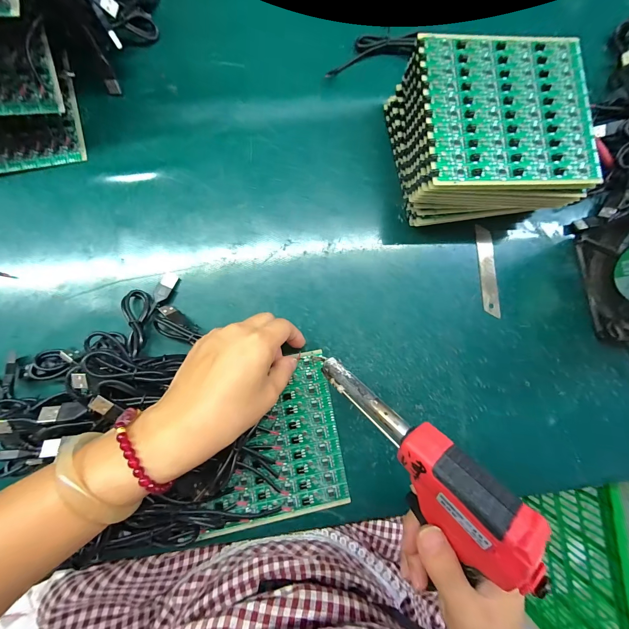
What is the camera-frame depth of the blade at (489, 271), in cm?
31.5
